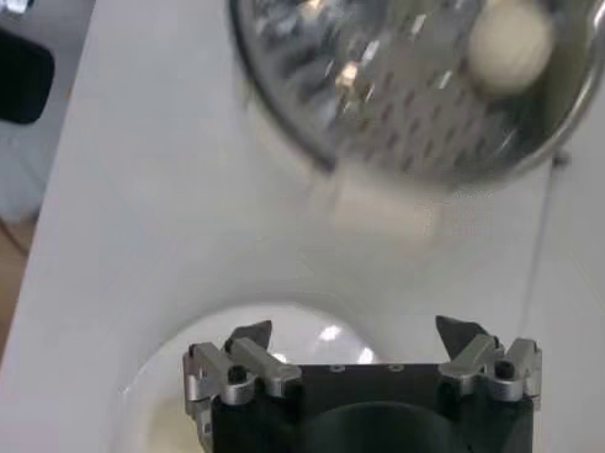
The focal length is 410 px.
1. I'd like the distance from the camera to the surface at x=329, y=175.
32.5 centimetres
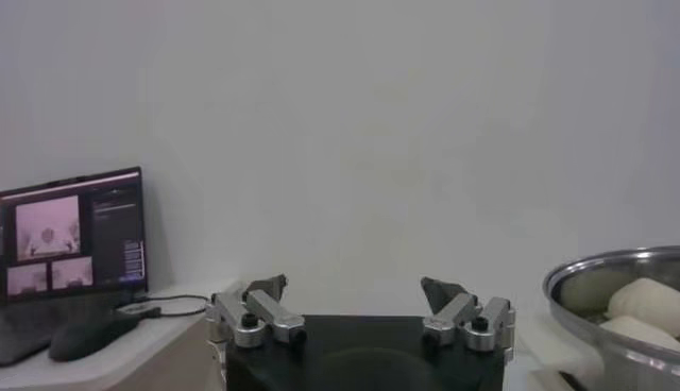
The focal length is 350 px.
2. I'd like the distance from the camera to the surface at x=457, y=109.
61.9 centimetres
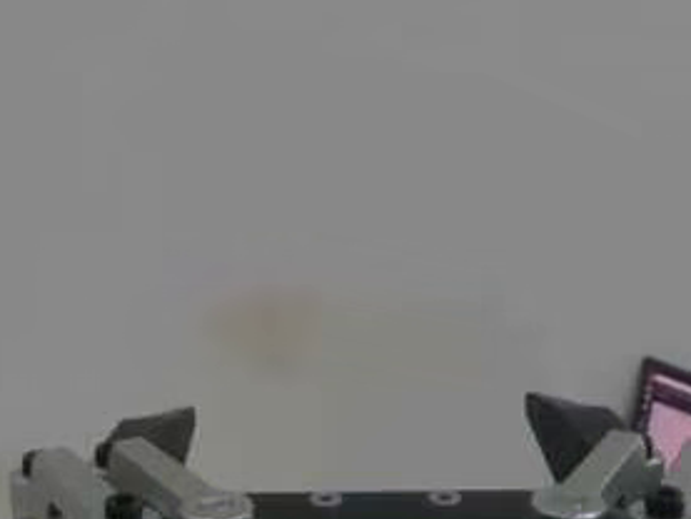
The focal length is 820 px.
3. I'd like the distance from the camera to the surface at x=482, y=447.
72.8 centimetres
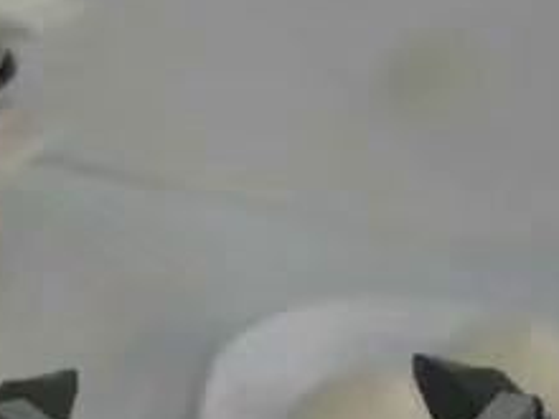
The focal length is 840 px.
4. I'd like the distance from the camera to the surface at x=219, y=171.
68.7 centimetres
